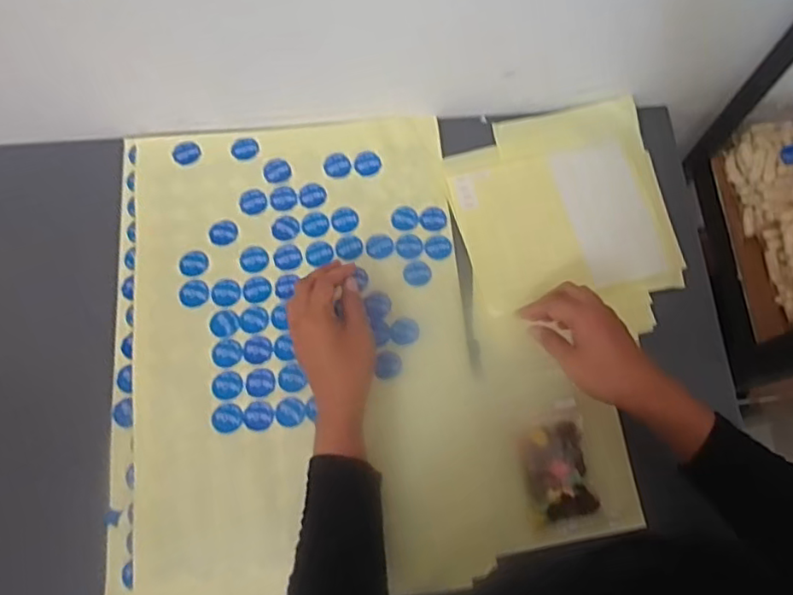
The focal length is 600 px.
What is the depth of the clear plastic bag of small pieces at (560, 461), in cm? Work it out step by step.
Opposite edges: (558, 401), (585, 517)
True size ≈ 11.2 cm
Apparent size = √((585 - 558)² + (517 - 401)²) = 119 px
Depth = focal length × true size / apparent size = 600 × 11.2 / 119 = 56.5 cm
